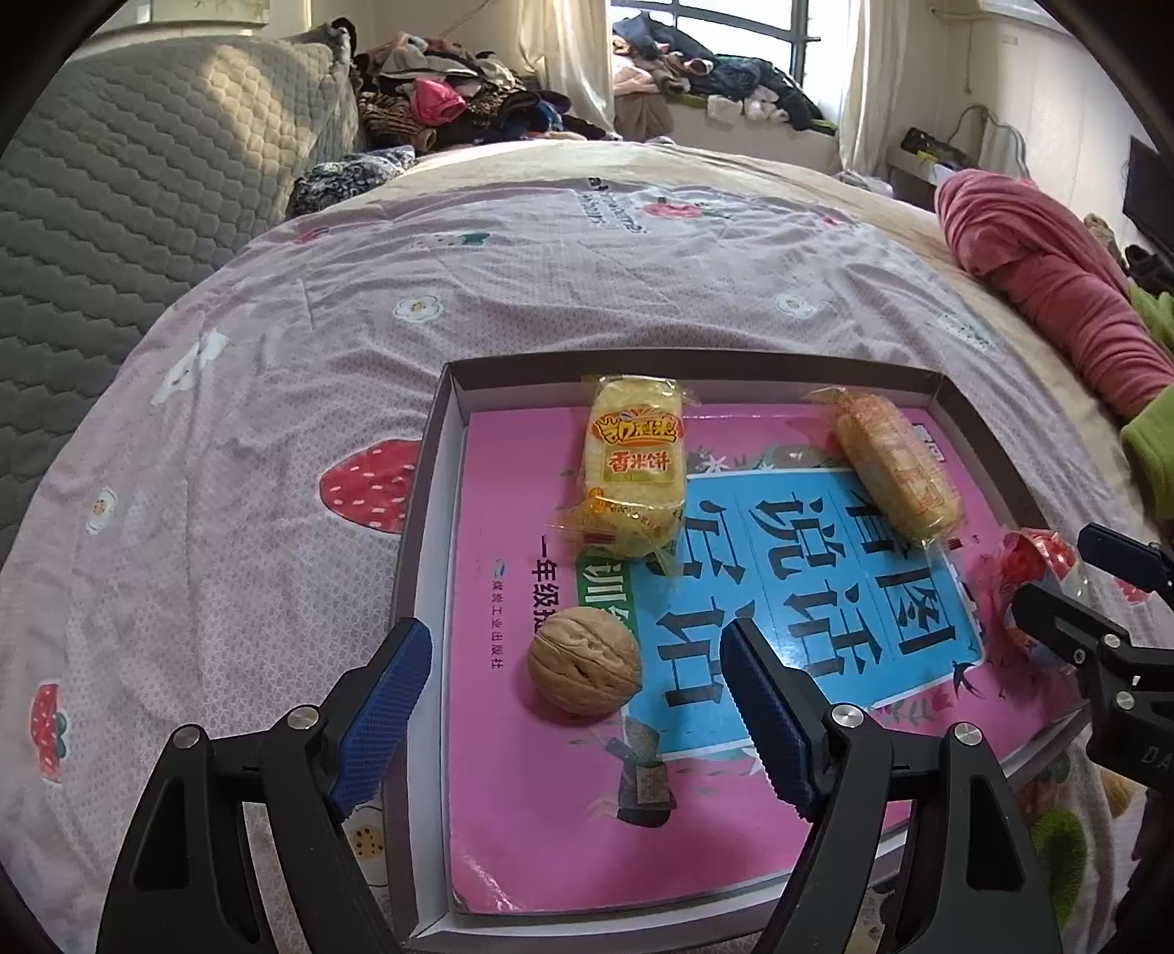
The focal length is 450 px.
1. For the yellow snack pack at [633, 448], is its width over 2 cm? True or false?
true
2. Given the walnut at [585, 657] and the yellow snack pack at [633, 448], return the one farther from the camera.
The yellow snack pack, by depth.
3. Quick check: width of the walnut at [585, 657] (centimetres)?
About 3.3 cm, judging by the image.
